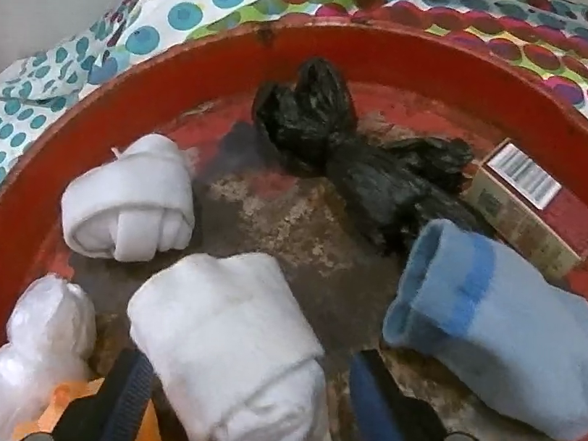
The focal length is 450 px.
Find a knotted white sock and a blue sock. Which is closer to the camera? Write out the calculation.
Knotted white sock: at (129, 209), depth ≈ 17.1 cm
Blue sock: at (502, 354), depth ≈ 11.6 cm
Depths: 11.6 < 17.1
Closer to the camera: blue sock
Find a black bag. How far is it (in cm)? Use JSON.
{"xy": [358, 158], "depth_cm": 18.3}
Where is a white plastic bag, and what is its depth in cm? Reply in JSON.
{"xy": [32, 368], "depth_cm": 14.4}
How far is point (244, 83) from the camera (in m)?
0.245
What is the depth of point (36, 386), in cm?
14.2
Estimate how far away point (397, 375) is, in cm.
16.3
